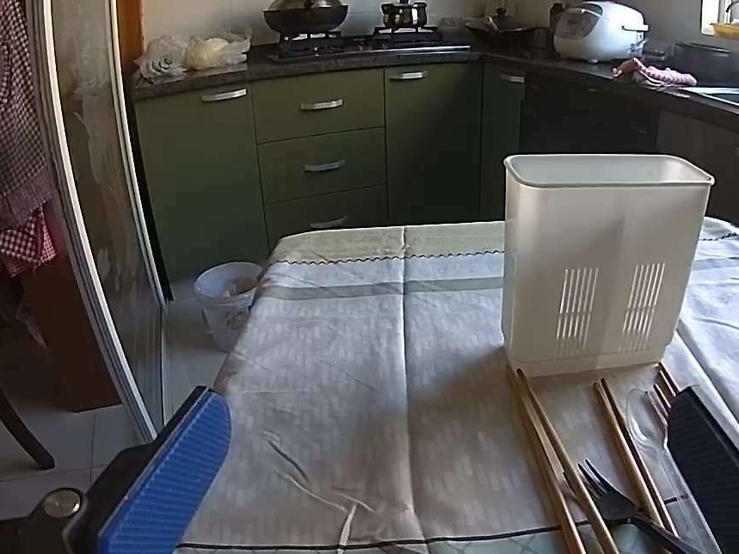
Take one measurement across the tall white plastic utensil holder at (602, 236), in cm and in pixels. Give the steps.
Physical size ~ 16.3 cm
Opposite edges: (604, 368), (609, 155)
Size in the image = sqrt((609 - 604)**2 + (368 - 155)**2) = 213 px
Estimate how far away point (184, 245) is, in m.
1.705
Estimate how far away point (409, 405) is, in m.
0.366
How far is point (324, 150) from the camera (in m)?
1.802
